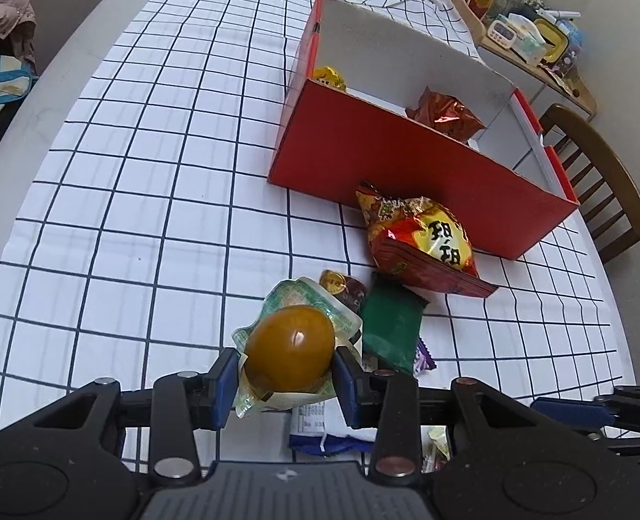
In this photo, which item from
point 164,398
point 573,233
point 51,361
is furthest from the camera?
point 573,233

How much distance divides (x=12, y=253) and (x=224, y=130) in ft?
0.72

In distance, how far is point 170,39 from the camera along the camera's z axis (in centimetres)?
39.1

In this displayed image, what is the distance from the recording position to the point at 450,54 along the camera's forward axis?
1.299ft

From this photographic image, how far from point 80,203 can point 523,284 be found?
1.430 ft

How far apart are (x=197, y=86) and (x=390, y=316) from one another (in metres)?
0.30

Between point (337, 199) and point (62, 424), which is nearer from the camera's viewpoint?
point (62, 424)

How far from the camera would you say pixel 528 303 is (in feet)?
1.20

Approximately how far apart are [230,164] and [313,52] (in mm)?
120

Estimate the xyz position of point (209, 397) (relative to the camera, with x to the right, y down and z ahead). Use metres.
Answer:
(-0.030, 0.038, 0.097)

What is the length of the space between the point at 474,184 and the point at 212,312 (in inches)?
8.96

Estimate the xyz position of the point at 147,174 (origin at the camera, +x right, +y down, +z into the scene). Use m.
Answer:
(-0.139, -0.071, 0.280)

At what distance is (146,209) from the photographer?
0.863 feet

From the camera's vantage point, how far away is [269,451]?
0.690 feet

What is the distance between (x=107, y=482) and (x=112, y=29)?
526 millimetres

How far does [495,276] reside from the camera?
1.199ft

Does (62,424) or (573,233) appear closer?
(62,424)

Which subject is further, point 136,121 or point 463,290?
point 136,121

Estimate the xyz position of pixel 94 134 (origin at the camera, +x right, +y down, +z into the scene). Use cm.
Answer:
(-19.9, -11.5, 28.1)

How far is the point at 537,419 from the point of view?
72mm

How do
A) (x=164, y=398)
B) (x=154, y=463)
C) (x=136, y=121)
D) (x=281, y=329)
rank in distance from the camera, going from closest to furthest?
(x=154, y=463) < (x=164, y=398) < (x=281, y=329) < (x=136, y=121)

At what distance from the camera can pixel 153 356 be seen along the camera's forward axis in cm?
21.4

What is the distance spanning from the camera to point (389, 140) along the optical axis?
0.868 feet
